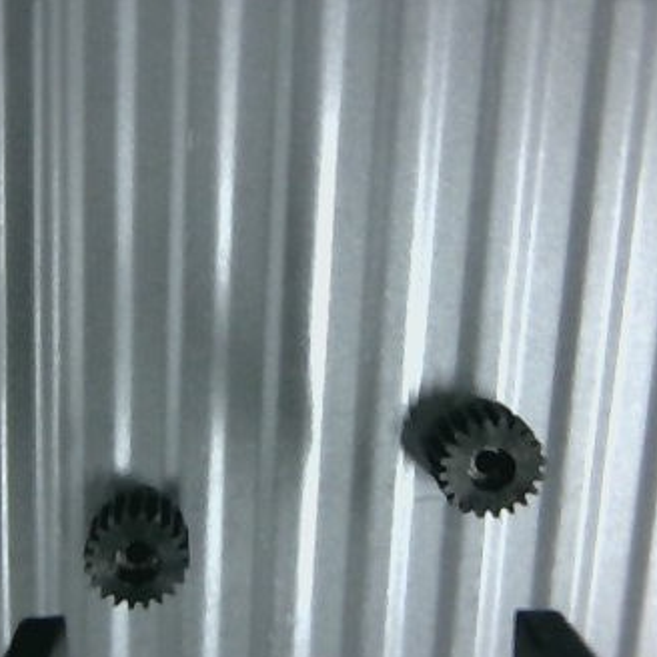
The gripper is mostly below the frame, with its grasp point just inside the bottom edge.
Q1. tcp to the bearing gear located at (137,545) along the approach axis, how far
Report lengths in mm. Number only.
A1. 36

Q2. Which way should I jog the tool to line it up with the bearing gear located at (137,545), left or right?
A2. left

